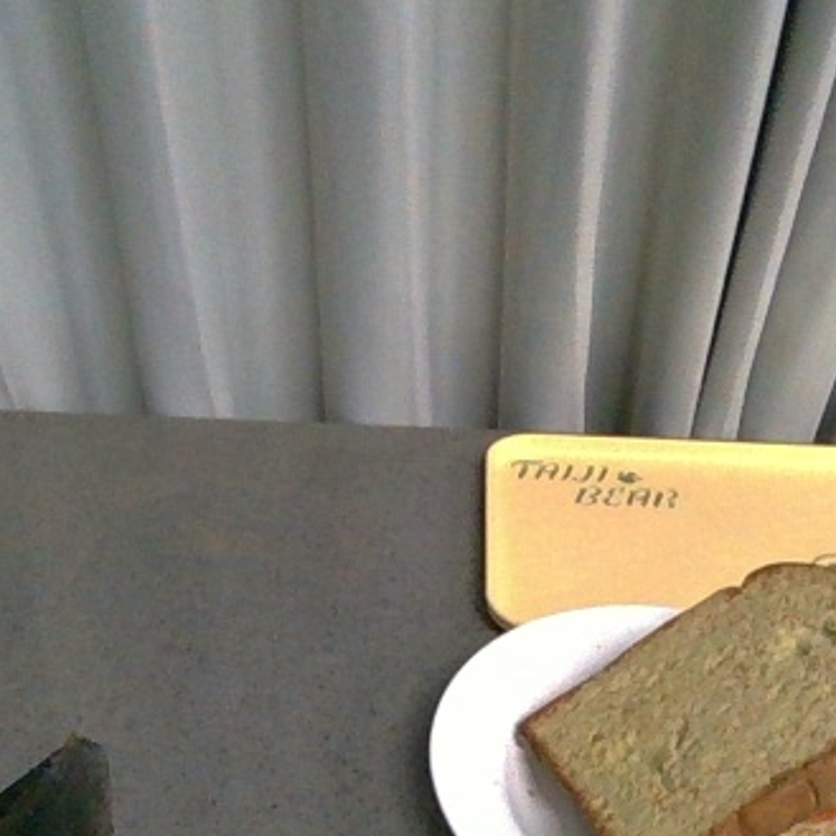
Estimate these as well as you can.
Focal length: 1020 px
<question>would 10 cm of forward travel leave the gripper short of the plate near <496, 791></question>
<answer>yep</answer>
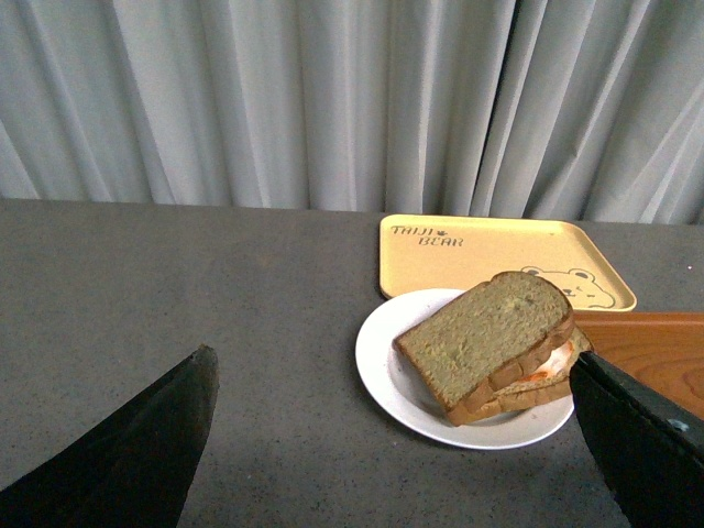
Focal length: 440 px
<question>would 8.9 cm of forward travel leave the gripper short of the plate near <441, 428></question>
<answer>yep</answer>
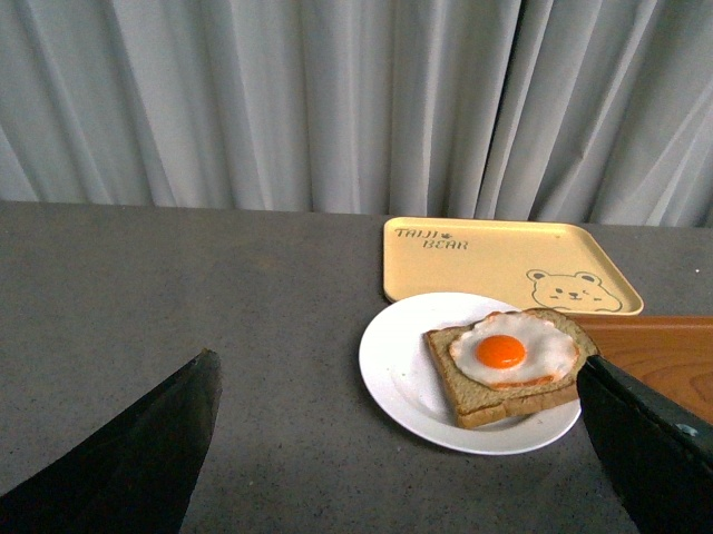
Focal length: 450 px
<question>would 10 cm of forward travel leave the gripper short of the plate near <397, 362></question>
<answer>yep</answer>
